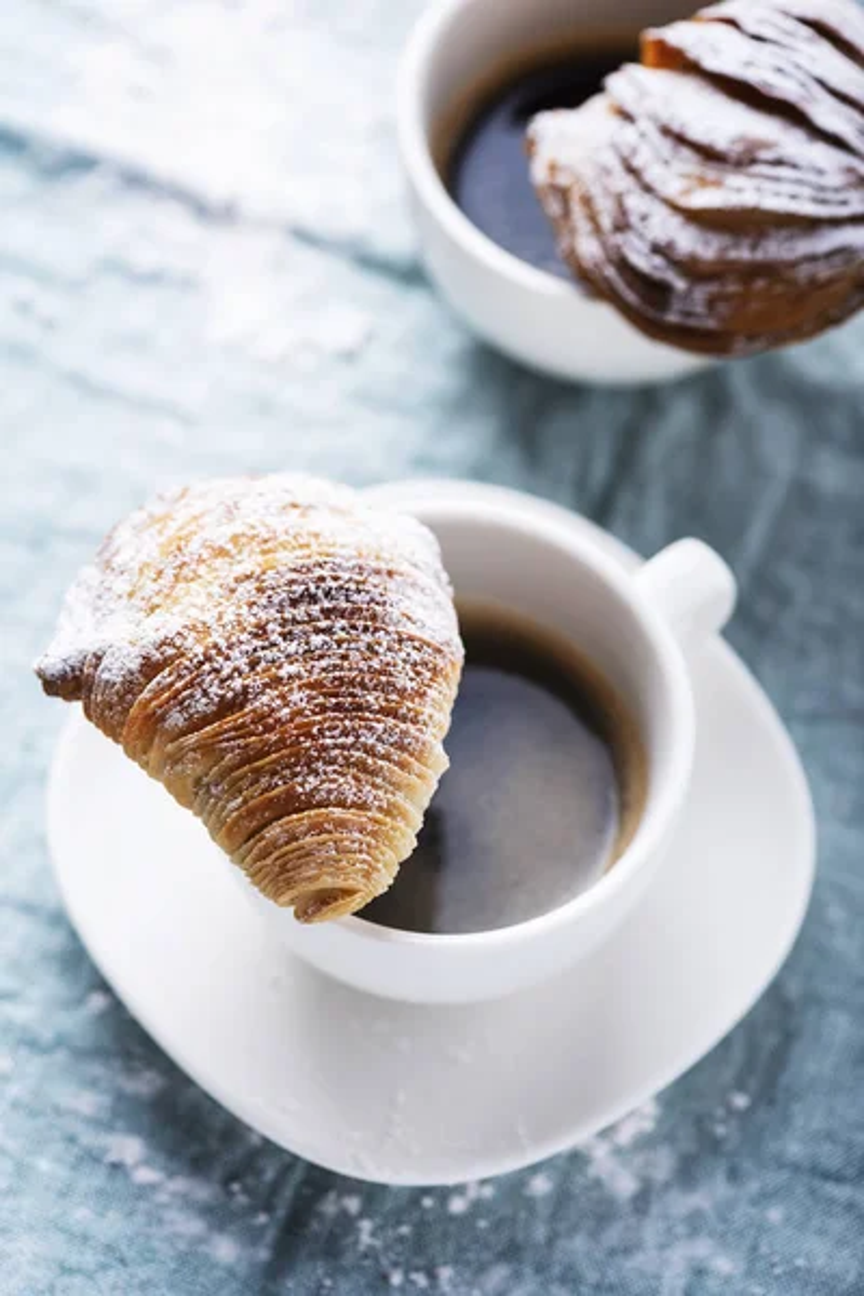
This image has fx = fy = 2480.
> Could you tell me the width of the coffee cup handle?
0.6 in.
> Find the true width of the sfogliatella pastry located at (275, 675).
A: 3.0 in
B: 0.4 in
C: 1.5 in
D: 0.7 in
A
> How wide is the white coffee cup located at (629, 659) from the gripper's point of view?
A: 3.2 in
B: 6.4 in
A
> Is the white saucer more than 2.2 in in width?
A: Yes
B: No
A
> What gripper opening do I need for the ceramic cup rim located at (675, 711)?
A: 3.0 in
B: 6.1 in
A
